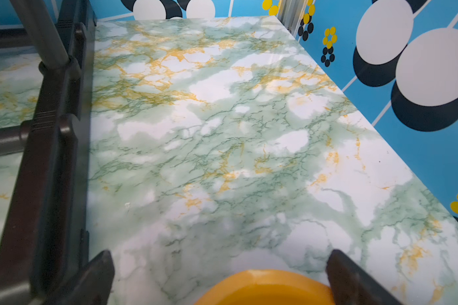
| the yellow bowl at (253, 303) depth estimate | 101mm |
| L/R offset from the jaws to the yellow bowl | Right 17mm |
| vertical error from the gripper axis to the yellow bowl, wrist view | Down 21mm |
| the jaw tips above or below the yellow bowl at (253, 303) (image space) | Above |
